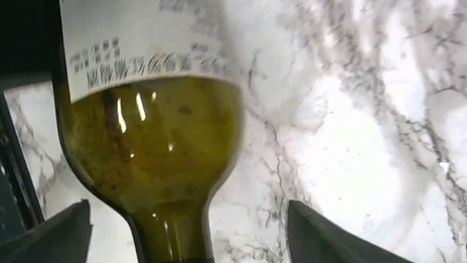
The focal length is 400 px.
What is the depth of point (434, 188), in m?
0.281
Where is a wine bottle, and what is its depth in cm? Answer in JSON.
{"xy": [150, 105], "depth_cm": 12.6}
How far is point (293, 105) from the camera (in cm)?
28.0
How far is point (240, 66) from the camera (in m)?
0.279
